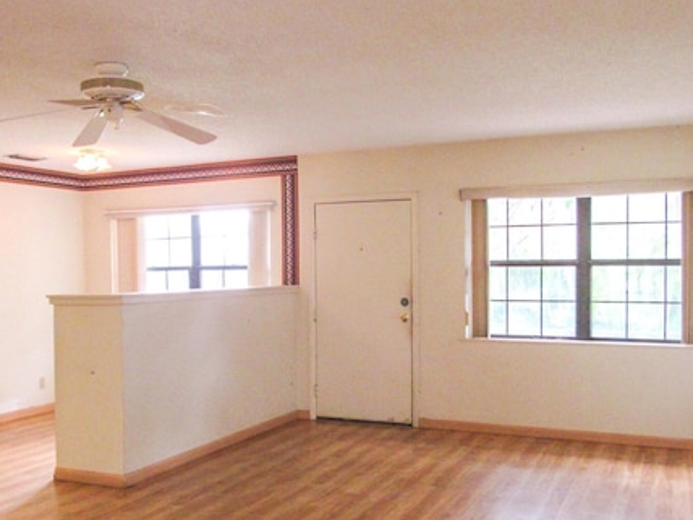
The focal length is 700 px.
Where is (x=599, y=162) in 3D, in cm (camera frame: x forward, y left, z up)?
(534, -189, 72)

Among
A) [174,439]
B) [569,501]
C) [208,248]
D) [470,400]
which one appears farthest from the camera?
[208,248]

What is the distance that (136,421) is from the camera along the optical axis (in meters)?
4.40

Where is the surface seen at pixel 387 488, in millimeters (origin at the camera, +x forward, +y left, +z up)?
(4218, -250, -1385)

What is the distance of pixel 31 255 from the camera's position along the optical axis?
6.72m

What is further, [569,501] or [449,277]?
[449,277]

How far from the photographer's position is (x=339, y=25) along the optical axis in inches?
117

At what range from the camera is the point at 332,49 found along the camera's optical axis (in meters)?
3.30

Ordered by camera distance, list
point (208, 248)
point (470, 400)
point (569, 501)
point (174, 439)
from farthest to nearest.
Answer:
1. point (208, 248)
2. point (470, 400)
3. point (174, 439)
4. point (569, 501)

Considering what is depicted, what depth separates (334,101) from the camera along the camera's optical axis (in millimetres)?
4296

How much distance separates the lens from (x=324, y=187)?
6.22 metres

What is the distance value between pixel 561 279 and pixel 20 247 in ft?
16.0

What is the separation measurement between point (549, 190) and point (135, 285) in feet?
13.7

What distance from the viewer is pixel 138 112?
363 cm

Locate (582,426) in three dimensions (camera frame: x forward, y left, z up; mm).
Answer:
(5343, -1792, -1271)

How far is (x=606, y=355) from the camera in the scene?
5294mm

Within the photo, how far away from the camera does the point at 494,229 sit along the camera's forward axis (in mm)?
5827

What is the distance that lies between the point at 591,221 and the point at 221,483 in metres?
3.42

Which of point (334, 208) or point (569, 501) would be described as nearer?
point (569, 501)

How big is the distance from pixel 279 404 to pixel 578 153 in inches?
125

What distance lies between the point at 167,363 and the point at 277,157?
2.44 m

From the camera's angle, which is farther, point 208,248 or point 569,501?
point 208,248

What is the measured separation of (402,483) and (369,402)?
1.71m
